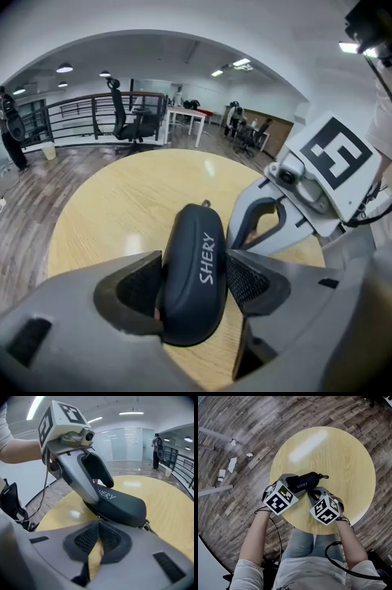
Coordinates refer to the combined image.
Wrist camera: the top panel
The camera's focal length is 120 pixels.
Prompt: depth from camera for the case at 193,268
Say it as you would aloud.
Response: Eight centimetres.

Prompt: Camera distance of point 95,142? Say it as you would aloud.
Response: One hundred seventy-two centimetres.

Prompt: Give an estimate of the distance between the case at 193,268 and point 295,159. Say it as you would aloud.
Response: Thirteen centimetres.

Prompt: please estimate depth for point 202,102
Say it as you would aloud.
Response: Four hundred sixty-three centimetres.

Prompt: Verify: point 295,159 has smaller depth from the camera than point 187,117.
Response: Yep.

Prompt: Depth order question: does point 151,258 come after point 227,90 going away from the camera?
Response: Nope.

